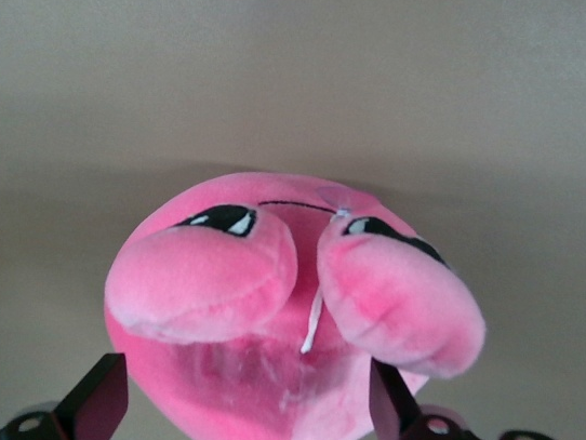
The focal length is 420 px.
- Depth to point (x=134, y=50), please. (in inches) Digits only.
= 9.8
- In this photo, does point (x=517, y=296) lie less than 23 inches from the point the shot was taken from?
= yes
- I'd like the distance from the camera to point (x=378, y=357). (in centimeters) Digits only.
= 12.3
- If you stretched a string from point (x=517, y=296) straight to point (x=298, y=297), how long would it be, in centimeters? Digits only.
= 22.0
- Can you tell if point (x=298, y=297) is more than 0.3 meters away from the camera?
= no
